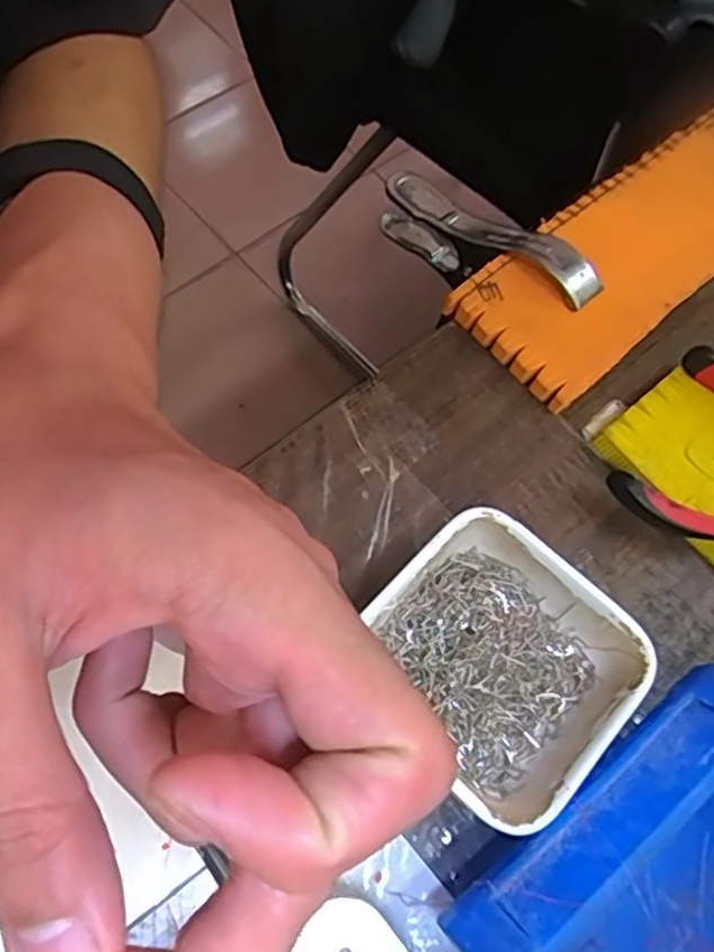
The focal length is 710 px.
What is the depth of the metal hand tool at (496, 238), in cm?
33.9
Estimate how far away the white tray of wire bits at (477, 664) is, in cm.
24.1
